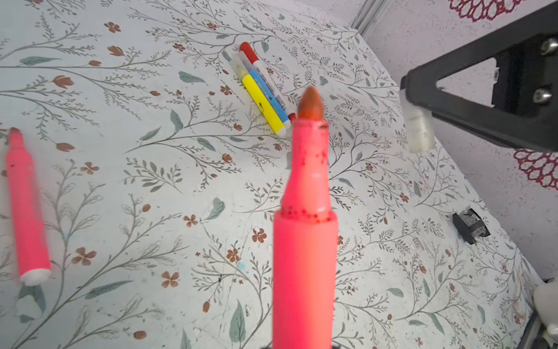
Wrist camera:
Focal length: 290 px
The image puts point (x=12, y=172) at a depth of 0.22 meters.
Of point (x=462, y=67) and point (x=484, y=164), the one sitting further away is point (x=484, y=164).
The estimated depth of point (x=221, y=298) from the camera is 0.25 meters.
